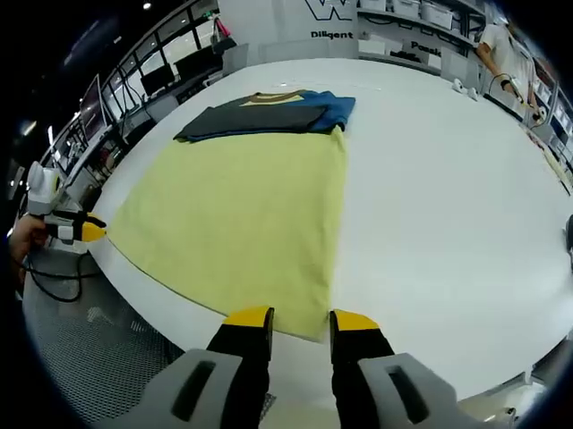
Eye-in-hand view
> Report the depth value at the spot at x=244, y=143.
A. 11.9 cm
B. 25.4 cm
B.
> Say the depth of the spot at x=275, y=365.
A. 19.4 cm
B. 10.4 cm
B.
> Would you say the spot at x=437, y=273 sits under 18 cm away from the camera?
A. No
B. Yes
B.
